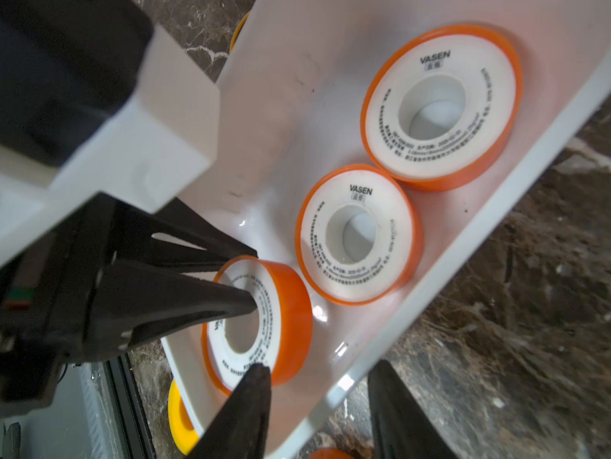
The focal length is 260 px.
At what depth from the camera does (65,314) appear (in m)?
0.087

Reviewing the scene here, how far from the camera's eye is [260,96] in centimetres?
17.5

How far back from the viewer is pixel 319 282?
143 millimetres

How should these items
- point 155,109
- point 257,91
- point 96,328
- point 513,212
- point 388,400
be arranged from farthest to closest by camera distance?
point 257,91
point 513,212
point 96,328
point 388,400
point 155,109

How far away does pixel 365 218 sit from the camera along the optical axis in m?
0.150

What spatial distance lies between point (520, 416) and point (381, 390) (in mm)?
86

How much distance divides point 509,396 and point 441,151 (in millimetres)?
109

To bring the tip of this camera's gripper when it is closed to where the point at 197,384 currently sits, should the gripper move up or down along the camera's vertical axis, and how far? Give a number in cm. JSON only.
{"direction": "down", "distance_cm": 3.2}

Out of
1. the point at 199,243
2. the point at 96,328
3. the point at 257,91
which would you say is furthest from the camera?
the point at 257,91

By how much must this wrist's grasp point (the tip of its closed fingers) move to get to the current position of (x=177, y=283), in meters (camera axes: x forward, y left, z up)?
(0.022, 0.062, 0.028)

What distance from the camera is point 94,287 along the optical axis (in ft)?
0.310

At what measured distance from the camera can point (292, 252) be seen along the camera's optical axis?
19.2 centimetres

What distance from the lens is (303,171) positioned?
0.637 ft

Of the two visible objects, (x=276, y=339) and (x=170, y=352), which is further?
(x=170, y=352)

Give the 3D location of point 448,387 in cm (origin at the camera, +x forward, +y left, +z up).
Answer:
(12.8, -7.3, -7.5)

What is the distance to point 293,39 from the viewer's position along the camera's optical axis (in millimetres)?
163

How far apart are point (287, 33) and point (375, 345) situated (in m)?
0.171

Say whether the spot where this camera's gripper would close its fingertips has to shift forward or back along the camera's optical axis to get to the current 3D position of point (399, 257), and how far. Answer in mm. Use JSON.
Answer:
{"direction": "forward", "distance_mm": 28}

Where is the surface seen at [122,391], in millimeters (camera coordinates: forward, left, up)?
(326, 221, -183)

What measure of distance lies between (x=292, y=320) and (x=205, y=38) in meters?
0.330

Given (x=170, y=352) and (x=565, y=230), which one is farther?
(x=170, y=352)

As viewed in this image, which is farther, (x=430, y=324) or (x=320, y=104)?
(x=320, y=104)

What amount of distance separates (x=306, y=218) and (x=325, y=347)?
3.14 inches

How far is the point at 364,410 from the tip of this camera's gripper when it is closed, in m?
0.080

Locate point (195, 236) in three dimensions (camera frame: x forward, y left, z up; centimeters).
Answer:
(14.0, 5.8, -0.3)

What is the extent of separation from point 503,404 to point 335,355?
0.086 m

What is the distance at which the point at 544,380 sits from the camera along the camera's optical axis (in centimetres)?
10.7
